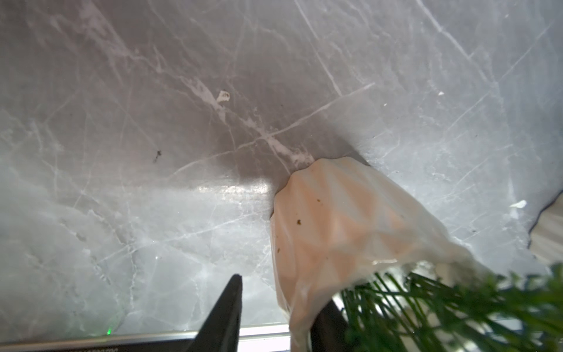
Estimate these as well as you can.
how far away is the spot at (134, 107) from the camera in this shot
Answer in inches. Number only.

4.5

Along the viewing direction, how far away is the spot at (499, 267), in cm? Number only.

19.1

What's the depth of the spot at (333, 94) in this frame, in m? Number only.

0.120

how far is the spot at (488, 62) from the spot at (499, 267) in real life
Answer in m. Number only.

0.186

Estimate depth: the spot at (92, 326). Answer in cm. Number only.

17.5

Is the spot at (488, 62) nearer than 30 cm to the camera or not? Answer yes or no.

Yes.

